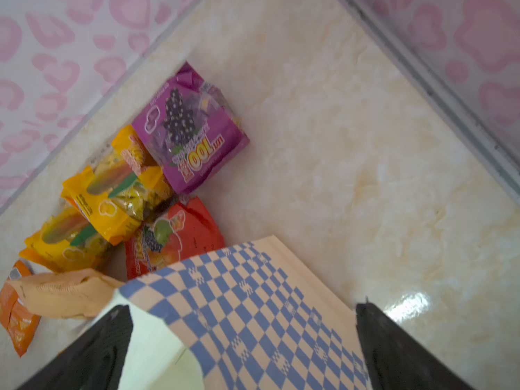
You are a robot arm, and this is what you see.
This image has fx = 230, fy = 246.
If someone said the camera shows the purple grape packet located at column 191, row 134 on the gripper's right, would you disagree or agree?
[A] agree [B] disagree
B
With pixel x growing to the right, is the gripper's x-coordinate larger or smaller than the red packet located at column 174, row 233's in the camera image?
[A] larger [B] smaller
A
If someone accidentally deleted half the image and the red packet located at column 174, row 233 survived, which half went, right or left?
[A] right [B] left
A
